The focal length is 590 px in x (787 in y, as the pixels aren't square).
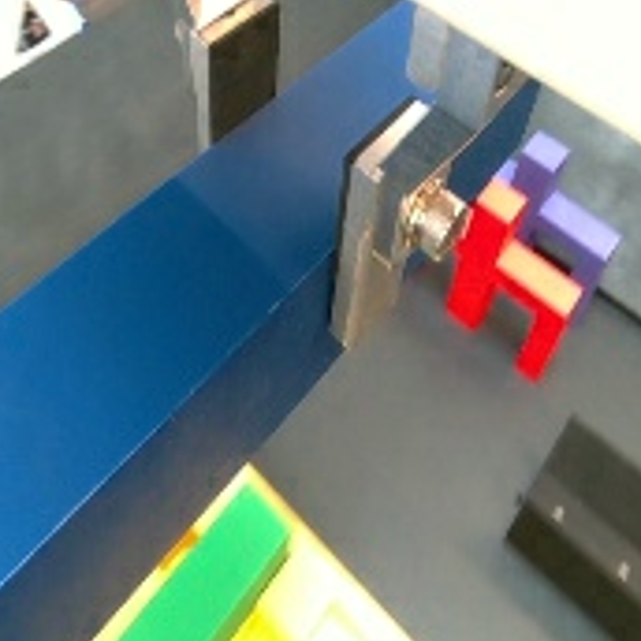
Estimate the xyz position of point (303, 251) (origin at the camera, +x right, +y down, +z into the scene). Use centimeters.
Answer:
(-0.4, -1.2, 14.1)

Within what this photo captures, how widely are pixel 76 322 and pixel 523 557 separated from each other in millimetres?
398

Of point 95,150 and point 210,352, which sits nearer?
point 210,352

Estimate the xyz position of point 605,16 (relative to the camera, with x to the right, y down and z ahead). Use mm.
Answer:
(28, -23, 62)

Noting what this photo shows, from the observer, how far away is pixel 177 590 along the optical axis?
317mm

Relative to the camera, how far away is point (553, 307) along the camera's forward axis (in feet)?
1.571

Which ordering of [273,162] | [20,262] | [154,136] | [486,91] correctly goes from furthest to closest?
[154,136], [20,262], [273,162], [486,91]

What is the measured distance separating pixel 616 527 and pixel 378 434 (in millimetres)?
181

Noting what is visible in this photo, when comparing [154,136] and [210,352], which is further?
[154,136]

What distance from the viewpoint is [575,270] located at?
53.4cm

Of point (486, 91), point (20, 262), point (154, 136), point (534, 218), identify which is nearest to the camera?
point (486, 91)

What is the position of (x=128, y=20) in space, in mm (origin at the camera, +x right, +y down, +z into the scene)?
(-157, -185, 472)

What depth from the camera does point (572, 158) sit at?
1.945 feet

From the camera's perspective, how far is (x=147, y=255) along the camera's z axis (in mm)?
134

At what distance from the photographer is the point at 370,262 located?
5.41 inches

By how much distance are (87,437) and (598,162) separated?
1.884 ft

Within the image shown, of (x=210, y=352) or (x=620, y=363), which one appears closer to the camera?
(x=210, y=352)

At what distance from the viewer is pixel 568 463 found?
0.464 m

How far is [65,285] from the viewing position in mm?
126

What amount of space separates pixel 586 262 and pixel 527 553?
0.658 feet

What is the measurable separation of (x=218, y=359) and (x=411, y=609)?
335mm

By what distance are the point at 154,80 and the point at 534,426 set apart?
384mm

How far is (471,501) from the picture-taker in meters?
0.460
